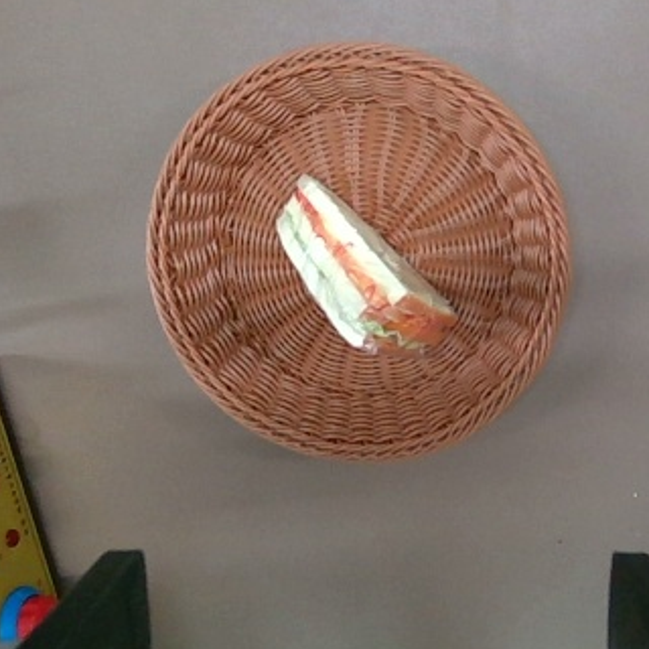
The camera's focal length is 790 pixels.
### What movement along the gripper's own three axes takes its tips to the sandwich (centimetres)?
3.5 centimeters to the left, 2.6 centimeters up and 33.5 centimeters forward to reach the sandwich.

